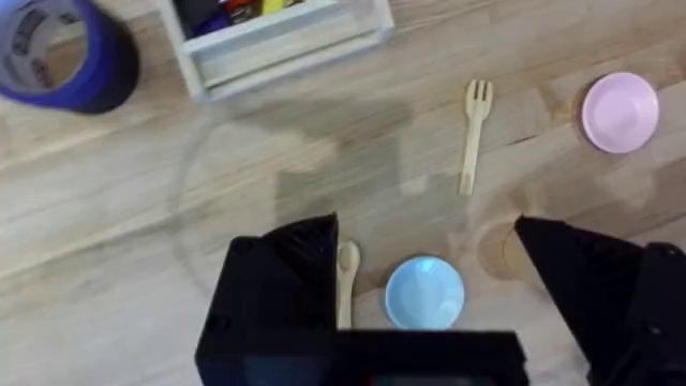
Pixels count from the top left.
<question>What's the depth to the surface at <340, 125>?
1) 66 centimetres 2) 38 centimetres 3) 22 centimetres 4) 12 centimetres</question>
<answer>2</answer>
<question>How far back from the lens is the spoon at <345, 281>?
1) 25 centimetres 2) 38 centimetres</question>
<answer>2</answer>
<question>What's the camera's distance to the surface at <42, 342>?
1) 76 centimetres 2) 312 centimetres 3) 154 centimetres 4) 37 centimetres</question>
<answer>4</answer>
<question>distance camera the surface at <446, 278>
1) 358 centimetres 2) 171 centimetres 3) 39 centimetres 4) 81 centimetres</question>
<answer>3</answer>
